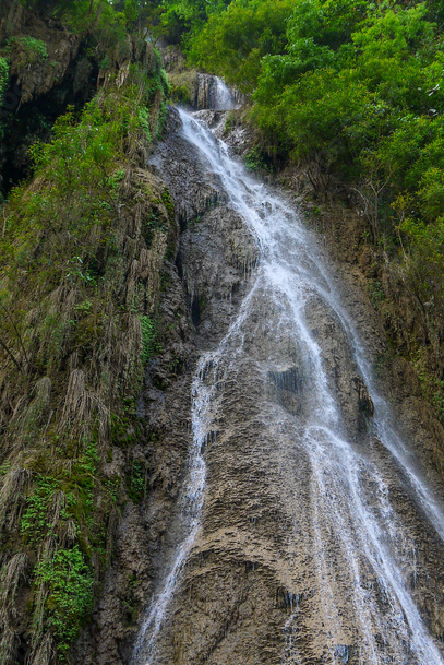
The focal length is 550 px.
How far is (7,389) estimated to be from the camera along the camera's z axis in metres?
9.81

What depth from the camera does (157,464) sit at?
422 inches

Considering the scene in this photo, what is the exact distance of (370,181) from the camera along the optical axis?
16498mm

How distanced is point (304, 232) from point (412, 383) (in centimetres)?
629

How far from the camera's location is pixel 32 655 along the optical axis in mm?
7365

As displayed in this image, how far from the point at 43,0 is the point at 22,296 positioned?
11.6 meters

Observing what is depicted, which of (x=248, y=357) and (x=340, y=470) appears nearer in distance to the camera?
(x=340, y=470)

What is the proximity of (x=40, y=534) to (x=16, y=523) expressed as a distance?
38cm

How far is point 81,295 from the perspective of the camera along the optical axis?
1098cm

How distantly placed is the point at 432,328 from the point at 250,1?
18270mm

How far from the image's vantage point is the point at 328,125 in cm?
1688

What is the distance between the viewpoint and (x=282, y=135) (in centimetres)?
1983

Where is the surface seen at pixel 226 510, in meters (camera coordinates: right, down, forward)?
(0.10, 3.14, 9.80)

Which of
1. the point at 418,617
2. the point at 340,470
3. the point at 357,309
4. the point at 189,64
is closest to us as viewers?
the point at 418,617

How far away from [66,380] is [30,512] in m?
2.46

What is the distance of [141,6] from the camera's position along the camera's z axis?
25.4m

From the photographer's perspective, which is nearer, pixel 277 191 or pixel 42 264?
pixel 42 264

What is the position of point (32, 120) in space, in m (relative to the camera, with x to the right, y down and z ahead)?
(-5.31, -5.96, 15.79)

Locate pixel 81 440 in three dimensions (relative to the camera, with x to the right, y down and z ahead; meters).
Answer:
(-2.31, 1.79, 9.34)

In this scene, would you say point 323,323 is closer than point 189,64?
Yes

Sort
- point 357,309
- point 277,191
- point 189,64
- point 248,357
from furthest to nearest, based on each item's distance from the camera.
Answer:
point 189,64 > point 277,191 > point 357,309 > point 248,357

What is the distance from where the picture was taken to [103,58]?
17.0 meters

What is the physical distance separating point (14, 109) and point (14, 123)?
1.24 feet
